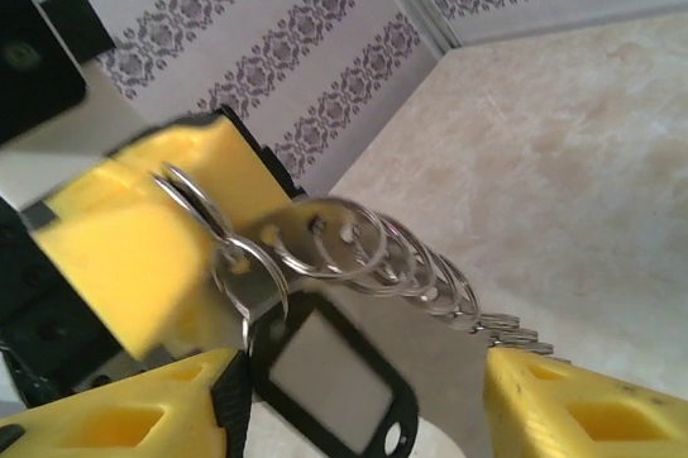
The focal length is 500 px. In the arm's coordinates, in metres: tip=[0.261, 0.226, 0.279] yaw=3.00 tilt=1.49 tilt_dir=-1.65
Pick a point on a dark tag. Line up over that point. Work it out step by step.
Dark tag: pixel (316, 368)
Spot straight below the gripper: below the image
Error right in the image ~ -0.022 m
Error up in the image ~ 0.017 m
Image right, in the arm's axes = (cos(yaw), sin(yaw)) = (cos(3.00), sin(3.00)) = (-0.990, 0.141)
Image up, in the arm's axes = (-sin(yaw), cos(yaw)) = (-0.141, -0.990)
Move = error right * image right + error up * image up = -0.022 * (-0.990, 0.141) + 0.017 * (-0.141, -0.990) = (0.019, -0.020) m
Target = tip + move = (0.261, 0.226) + (0.019, -0.020) = (0.280, 0.206) m
Distance to move = sqrt(0.019**2 + (-0.020)**2) = 0.028 m
Already lined up (within 0.02 m)? 0.028 >= 0.02, so no
